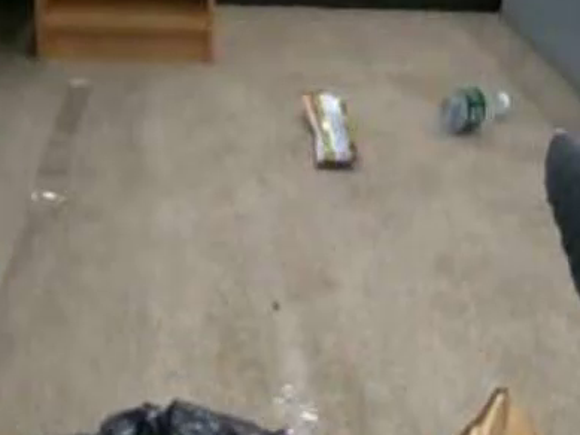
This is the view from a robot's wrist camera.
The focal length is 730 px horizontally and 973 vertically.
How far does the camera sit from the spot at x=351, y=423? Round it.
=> ~33 in
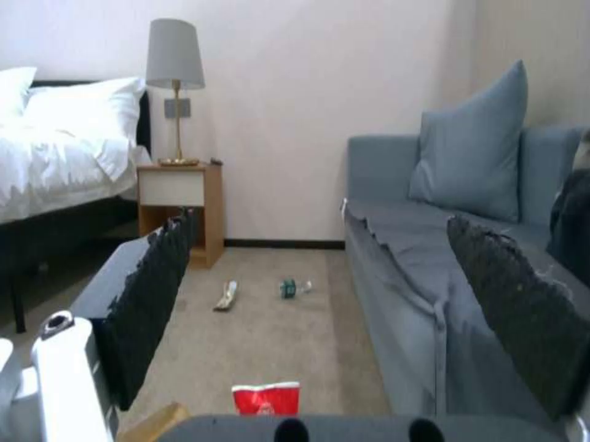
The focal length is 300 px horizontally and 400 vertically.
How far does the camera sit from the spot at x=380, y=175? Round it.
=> ~72 in
